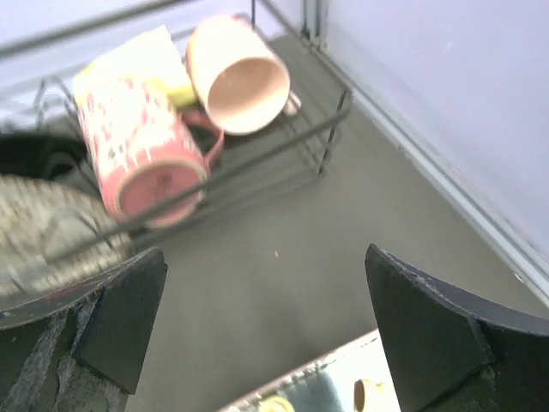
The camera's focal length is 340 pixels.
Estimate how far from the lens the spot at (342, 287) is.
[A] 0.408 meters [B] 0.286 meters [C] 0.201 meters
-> [B]
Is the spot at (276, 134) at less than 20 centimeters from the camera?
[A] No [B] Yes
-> [A]
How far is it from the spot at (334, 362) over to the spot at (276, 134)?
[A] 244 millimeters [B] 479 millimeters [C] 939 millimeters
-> [A]
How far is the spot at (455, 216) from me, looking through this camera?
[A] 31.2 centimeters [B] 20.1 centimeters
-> [A]
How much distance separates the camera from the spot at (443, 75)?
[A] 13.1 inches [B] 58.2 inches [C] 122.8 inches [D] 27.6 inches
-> [A]
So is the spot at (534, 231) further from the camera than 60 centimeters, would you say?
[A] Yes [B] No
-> [B]
